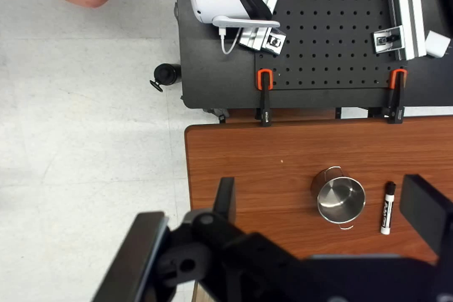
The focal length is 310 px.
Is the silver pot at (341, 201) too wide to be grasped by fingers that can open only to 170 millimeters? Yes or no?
No

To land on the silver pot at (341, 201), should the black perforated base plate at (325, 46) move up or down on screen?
Down

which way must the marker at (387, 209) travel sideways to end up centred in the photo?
Left

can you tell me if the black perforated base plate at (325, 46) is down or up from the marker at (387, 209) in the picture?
Up

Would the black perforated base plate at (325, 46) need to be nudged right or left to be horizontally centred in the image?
Left

